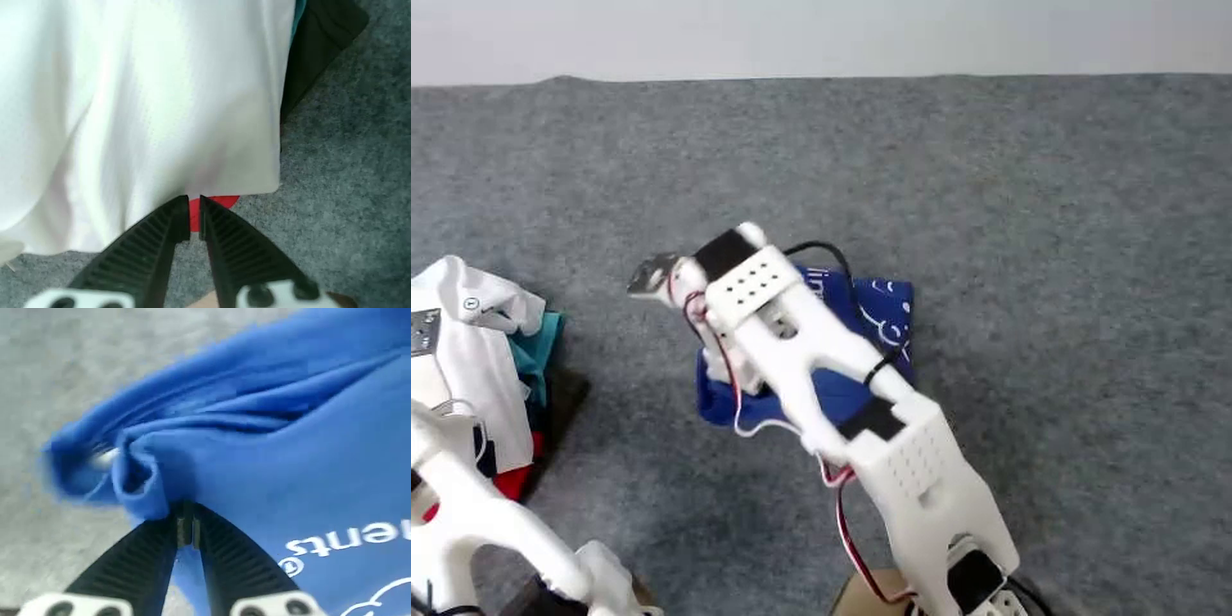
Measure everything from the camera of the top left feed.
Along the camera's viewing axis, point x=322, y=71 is 6 in out.
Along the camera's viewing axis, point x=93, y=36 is 3 in out.
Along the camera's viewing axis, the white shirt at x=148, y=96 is 3 in out.
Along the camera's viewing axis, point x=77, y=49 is 3 in out.
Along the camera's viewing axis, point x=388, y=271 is 7 in out.
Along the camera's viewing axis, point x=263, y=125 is 4 in out.
